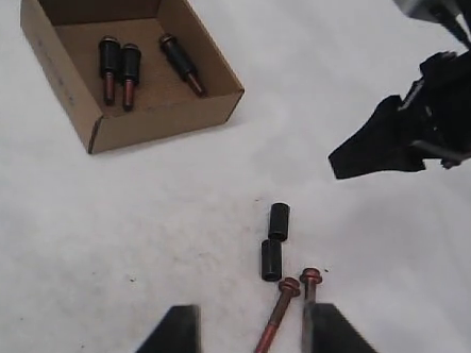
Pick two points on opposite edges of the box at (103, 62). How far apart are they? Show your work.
Physical size: about 15.8 cm
Edges: (52, 89), (197, 16)
Size in the image = sqrt((197 - 52)^2 + (89 - 16)^2) = 162 px
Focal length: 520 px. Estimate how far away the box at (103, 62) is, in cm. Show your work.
Depth = focal length * physical size / size in the image = 520 * 15.8 / 162 = 50.7 cm
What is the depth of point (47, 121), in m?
0.452
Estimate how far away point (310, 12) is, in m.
0.699
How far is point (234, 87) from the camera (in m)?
0.499
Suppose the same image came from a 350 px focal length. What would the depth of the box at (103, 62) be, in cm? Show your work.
Depth = focal length * physical size / size in the image = 350 * 15.8 / 162 = 34.1 cm
